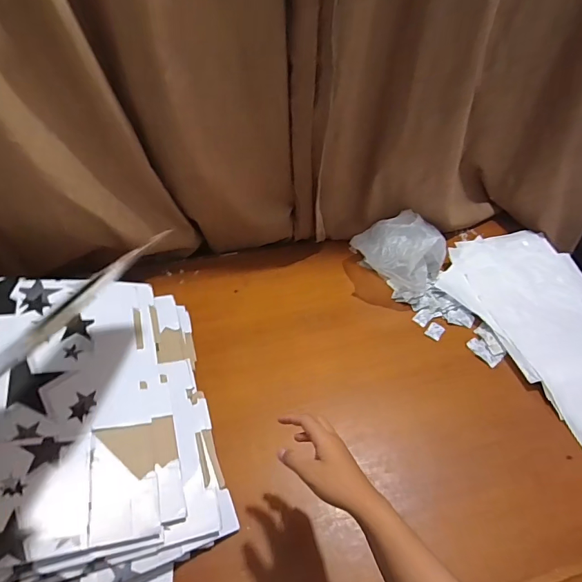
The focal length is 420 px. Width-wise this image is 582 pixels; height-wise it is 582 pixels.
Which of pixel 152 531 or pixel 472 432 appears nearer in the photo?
pixel 152 531

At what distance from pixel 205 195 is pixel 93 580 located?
60.7 centimetres

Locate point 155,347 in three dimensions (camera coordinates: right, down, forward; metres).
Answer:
(-0.228, 0.096, 0.716)

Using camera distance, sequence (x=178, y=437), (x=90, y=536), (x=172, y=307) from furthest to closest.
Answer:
(x=172, y=307) > (x=178, y=437) > (x=90, y=536)

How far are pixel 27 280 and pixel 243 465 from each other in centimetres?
46.9

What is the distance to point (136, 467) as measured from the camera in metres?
0.585

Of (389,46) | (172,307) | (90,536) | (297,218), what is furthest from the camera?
(297,218)

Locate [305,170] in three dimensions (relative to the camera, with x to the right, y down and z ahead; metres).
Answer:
(0.028, -0.232, 0.816)

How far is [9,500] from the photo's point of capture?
50.4 centimetres

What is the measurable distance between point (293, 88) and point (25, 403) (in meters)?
0.623

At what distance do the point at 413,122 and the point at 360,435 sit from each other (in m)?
0.559

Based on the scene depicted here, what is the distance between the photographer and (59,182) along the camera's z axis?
0.675 meters

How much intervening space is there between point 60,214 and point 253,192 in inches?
13.25

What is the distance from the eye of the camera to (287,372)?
2.658 feet

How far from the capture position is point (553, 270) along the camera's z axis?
91.2cm

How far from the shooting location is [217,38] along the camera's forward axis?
24.08 inches

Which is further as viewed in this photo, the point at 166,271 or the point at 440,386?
the point at 166,271

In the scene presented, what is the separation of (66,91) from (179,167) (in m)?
0.204

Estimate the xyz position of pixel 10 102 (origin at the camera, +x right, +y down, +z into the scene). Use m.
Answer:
(-0.376, -0.253, 0.570)

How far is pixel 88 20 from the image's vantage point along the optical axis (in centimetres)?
58.3

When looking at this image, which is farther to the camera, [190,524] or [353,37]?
[353,37]

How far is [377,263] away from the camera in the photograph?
857mm

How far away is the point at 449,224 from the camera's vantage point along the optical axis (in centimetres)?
102.2
